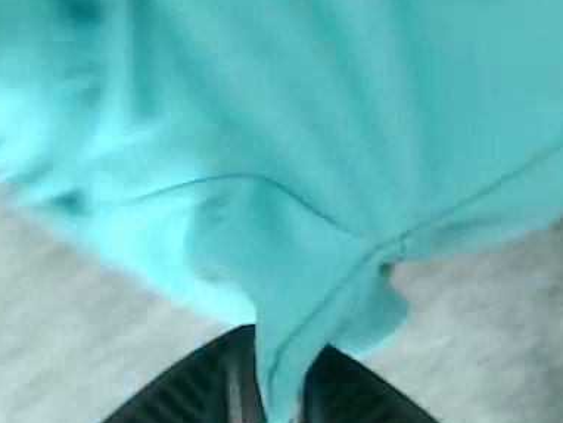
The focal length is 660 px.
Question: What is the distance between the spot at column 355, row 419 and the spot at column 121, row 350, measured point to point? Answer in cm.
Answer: 13.2 centimetres.

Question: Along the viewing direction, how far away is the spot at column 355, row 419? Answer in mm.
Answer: 106 millimetres.

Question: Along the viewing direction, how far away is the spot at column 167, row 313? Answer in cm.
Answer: 21.5 centimetres.

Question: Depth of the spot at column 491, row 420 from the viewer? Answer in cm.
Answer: 22.4 centimetres.

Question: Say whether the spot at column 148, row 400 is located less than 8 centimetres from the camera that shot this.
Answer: No.

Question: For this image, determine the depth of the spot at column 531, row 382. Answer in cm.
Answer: 21.8 centimetres.

